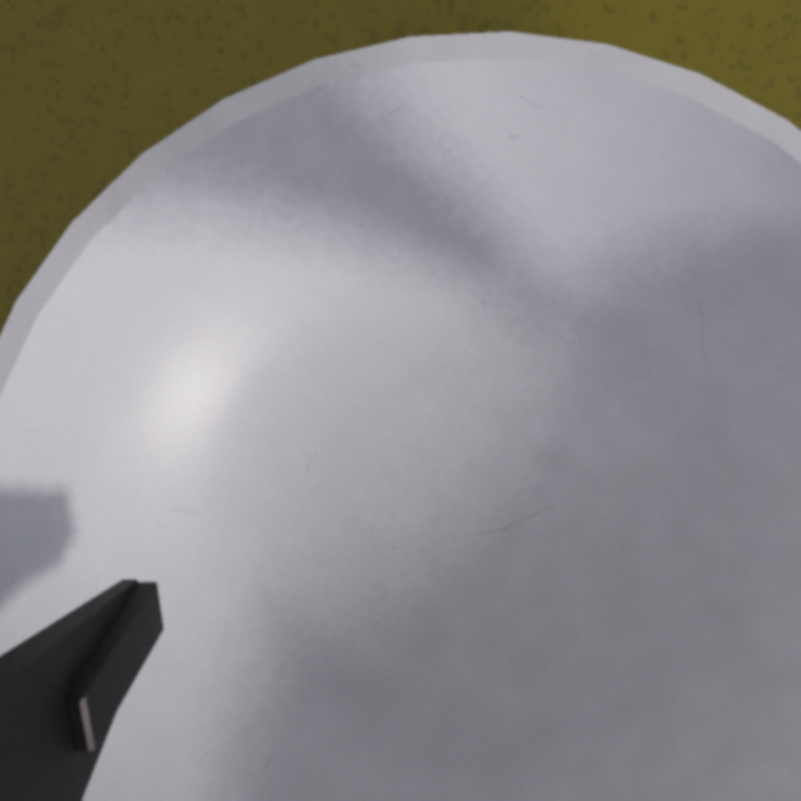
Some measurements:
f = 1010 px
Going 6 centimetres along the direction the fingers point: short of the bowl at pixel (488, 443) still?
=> no
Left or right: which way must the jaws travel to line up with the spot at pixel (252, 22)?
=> left
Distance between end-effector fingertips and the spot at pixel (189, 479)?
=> 5.3 centimetres
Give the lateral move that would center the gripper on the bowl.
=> 0.3 centimetres left
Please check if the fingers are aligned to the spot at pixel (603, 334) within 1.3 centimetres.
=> no
